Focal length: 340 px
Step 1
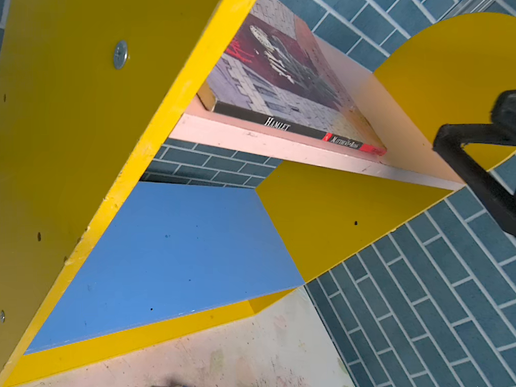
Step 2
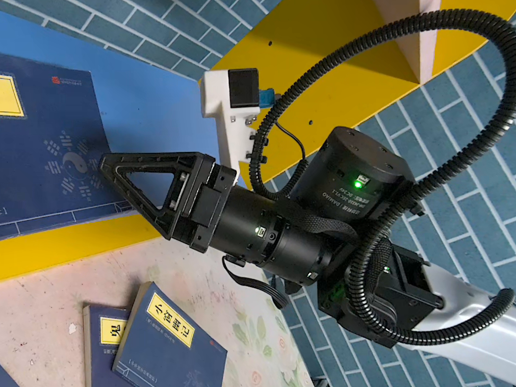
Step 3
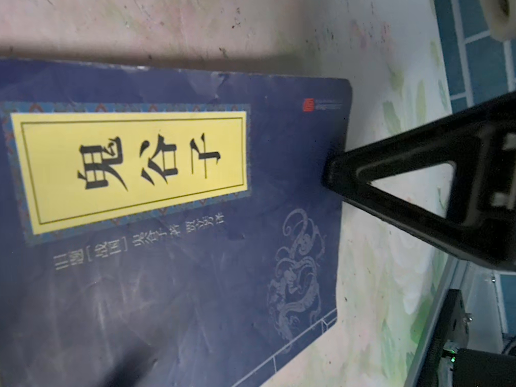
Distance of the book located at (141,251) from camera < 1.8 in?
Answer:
Nope.
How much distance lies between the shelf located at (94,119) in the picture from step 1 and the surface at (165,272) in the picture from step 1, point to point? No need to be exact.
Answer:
12 in.
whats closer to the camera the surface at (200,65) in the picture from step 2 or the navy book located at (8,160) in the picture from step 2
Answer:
The navy book located at (8,160) in the picture from step 2.
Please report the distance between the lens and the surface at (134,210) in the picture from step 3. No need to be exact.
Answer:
4 in.
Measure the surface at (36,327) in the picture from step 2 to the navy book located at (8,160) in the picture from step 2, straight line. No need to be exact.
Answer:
8 in.
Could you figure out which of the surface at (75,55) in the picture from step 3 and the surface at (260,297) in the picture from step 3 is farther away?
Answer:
The surface at (260,297) in the picture from step 3.
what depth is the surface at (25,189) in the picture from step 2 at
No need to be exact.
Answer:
8 in.
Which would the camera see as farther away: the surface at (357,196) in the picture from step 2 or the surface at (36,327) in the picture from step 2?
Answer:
The surface at (36,327) in the picture from step 2.
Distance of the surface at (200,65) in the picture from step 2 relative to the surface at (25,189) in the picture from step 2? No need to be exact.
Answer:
27 in.
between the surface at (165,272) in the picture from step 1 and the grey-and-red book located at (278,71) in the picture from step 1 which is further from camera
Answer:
The surface at (165,272) in the picture from step 1.
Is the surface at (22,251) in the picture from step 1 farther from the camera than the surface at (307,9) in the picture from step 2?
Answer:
Nope.
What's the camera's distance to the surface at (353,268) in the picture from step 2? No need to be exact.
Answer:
11 in.
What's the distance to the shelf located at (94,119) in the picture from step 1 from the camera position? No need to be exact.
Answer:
6 in.
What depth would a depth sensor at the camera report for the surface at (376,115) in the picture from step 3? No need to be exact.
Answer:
13 in.
